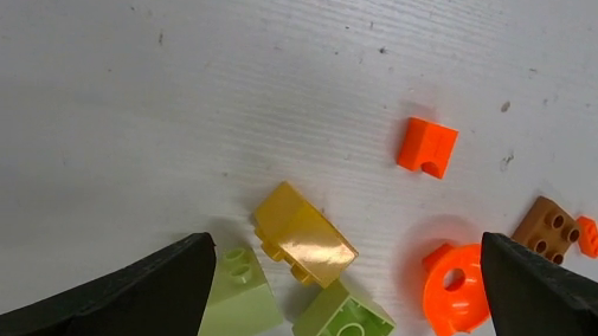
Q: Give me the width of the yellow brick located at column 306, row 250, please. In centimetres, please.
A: 2.5
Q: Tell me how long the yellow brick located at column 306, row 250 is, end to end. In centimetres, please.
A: 4.4
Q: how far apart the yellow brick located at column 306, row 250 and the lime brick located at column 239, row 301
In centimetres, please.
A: 2.9
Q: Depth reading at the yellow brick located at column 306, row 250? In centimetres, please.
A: 17.0
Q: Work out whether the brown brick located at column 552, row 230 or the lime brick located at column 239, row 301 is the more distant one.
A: brown brick
